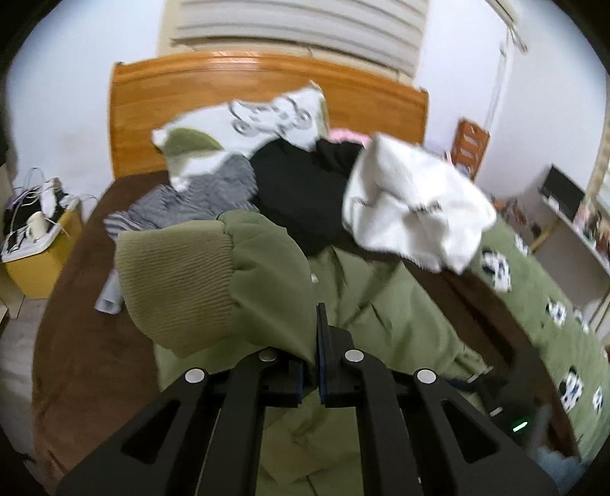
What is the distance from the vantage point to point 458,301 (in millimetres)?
471

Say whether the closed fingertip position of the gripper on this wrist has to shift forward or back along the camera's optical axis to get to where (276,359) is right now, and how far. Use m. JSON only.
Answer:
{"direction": "back", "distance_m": 0.055}

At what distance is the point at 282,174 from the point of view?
0.614 metres

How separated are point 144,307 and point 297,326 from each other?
0.204 feet

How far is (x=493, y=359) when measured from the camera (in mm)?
348

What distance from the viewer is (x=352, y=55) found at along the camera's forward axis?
2.515ft

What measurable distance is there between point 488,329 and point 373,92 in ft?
3.314

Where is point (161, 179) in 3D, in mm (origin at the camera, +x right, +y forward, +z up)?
(-498, 666, 252)

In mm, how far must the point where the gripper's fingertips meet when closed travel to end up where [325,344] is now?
47

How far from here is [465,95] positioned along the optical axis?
3.399ft

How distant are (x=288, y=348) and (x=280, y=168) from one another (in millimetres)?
628

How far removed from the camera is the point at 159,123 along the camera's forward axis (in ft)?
2.065

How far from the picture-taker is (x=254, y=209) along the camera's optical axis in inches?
20.96

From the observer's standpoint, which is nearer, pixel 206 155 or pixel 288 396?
pixel 288 396

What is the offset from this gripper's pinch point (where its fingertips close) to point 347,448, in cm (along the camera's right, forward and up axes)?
(5.4, 9.2, -22.0)

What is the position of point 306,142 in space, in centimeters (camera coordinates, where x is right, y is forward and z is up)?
(0.1, 77.0, 39.3)

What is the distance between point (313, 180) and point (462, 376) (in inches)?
22.46

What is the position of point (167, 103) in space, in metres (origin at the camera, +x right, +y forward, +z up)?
(-0.496, 0.604, 0.532)

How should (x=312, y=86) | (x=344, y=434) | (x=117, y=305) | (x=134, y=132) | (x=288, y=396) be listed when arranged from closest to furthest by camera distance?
1. (x=288, y=396)
2. (x=344, y=434)
3. (x=117, y=305)
4. (x=134, y=132)
5. (x=312, y=86)

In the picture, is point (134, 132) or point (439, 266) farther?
point (134, 132)

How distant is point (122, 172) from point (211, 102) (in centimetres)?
43.2

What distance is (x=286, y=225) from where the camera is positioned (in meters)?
0.540

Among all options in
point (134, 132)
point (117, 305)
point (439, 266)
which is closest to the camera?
point (117, 305)

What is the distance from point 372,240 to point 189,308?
0.509 m

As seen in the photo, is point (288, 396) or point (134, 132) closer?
point (288, 396)

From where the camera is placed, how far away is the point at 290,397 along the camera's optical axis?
6.4 centimetres

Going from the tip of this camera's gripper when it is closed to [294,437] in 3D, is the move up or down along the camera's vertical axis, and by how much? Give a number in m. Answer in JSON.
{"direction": "down", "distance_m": 0.193}
